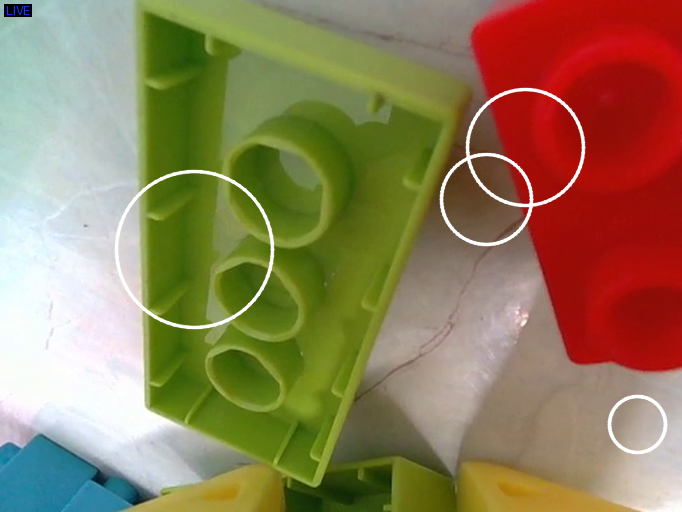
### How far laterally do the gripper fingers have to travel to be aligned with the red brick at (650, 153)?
0.019 metres right.

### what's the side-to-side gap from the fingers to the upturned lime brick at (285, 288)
0.011 metres left, approximately.

